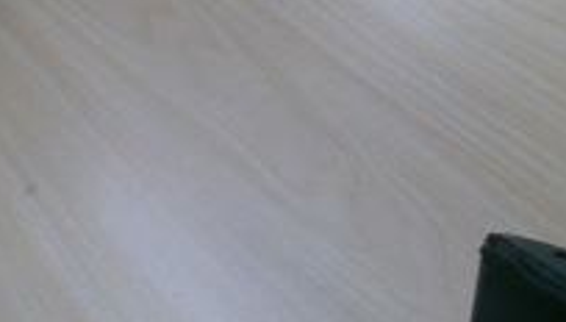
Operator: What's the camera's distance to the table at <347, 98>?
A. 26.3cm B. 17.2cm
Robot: A. 26.3cm
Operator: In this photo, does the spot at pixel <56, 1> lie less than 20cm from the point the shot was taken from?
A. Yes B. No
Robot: B. No
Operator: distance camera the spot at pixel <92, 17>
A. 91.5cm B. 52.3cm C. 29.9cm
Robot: C. 29.9cm
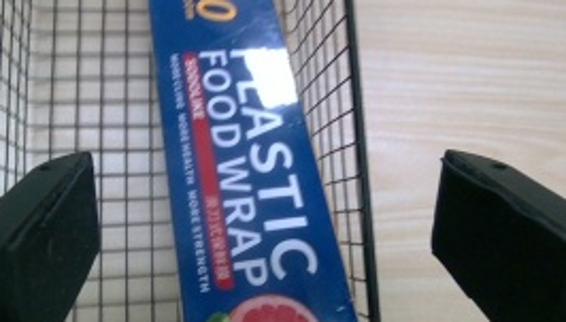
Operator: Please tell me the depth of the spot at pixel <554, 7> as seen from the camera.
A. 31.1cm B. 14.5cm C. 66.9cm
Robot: A. 31.1cm
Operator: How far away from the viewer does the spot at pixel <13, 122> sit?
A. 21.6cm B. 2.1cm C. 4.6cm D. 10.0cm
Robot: A. 21.6cm
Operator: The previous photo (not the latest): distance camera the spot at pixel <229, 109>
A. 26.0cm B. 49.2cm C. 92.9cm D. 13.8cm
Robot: A. 26.0cm
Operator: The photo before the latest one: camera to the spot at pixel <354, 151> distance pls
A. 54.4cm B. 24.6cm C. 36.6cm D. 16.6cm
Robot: B. 24.6cm
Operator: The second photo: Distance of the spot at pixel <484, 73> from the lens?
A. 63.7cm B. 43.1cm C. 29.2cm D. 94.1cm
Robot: C. 29.2cm
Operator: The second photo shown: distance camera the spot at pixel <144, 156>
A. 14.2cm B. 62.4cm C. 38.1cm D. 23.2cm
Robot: D. 23.2cm
